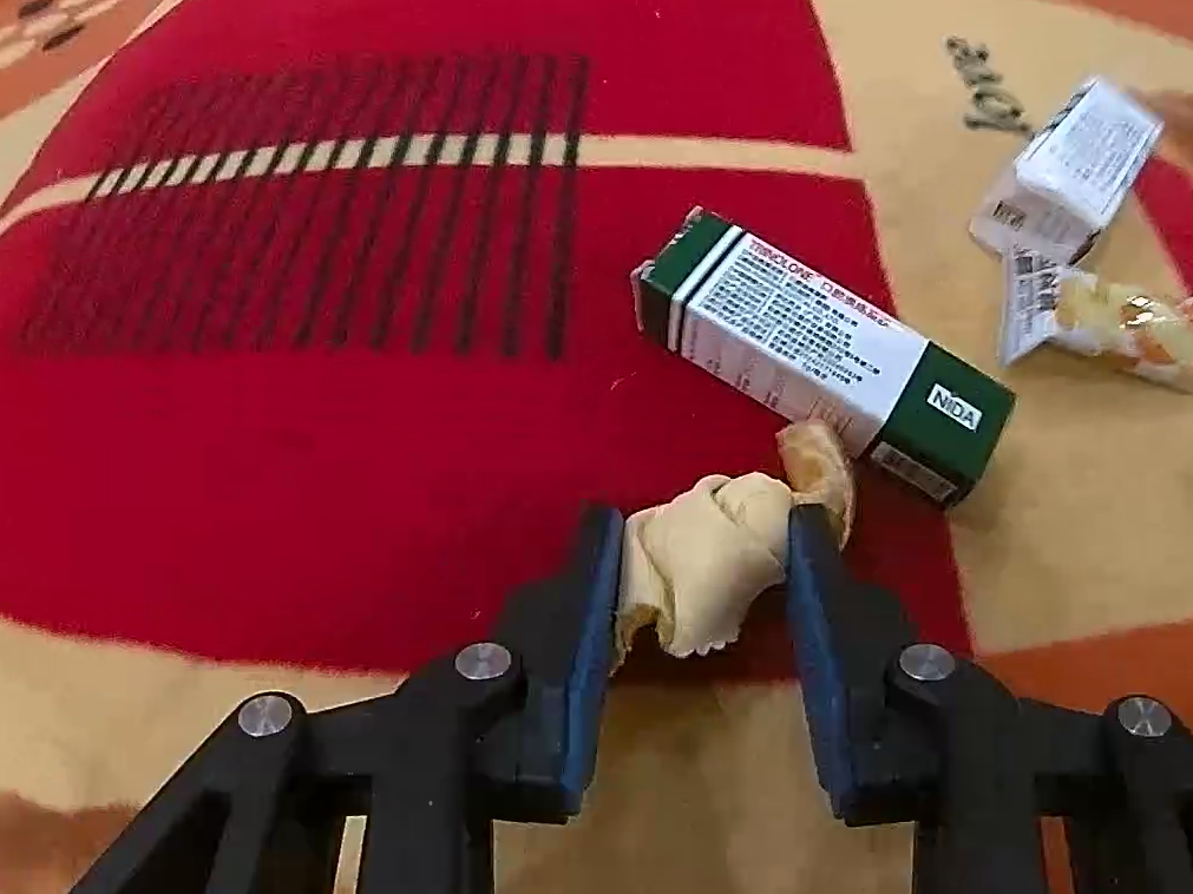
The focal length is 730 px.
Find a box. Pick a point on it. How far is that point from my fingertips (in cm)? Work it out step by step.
Where the fingertips would meet: at (700, 545), depth ≈ 13.1 cm
Box: at (721, 300), depth ≈ 13.2 cm
Forward = object depth − fingertip depth = 13.2 − 13.1 = 0.1 cm
Right of the fingertips ≈ 0.4 cm
Down from the fingertips ≈ -4.5 cm
Total distance = √(forward² + right² + down²) = √(0.1² + 0.4² + (-4.5)²) = 4.5 cm
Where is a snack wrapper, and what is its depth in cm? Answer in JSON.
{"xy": [1180, 347], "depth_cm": 15.1}
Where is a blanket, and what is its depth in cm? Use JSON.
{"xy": [203, 342], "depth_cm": 13.6}
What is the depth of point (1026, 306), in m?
0.148
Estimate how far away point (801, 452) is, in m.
0.128
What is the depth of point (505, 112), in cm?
18.5
